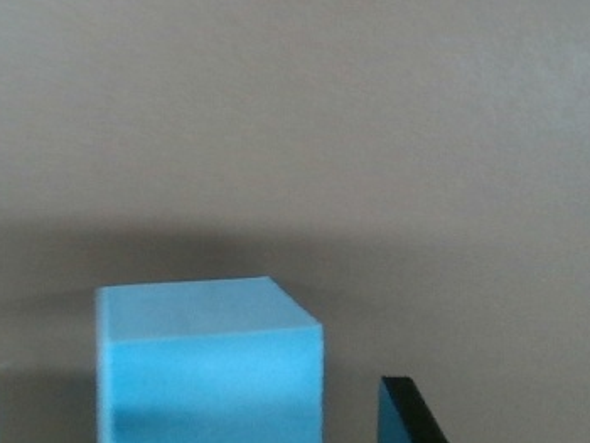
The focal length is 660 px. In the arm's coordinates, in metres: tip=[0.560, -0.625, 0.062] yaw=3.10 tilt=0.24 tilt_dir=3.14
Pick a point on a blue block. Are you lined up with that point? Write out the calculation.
Blue block: at (208, 405)
Going straight down, the gripper lands at: (188, 388)
Offset right in the picture ≈ 0.004 m
Offset up in the picture ≈ -0.004 m
Picture right, in the arm's axes = (cos(yaw), sin(yaw)) = (cos(3.10), sin(3.10)) = (-0.999, 0.042)
Picture up, in the arm's axes = (-sin(yaw), cos(yaw)) = (-0.042, -0.999)
Move = offset right × picture right + offset up × picture up = 0.004 × (-0.999, 0.042) + (-0.004) × (-0.042, -0.999) = (-0.004, 0.004) m
Goal = tip + move = (0.560, -0.625) + (-0.004, 0.004) = (0.556, -0.621) m
Length of the move = √((-0.004)² + 0.004²) = 0.006 m
Lined up (within 0.02 m)? 0.006 < 0.02, so yes
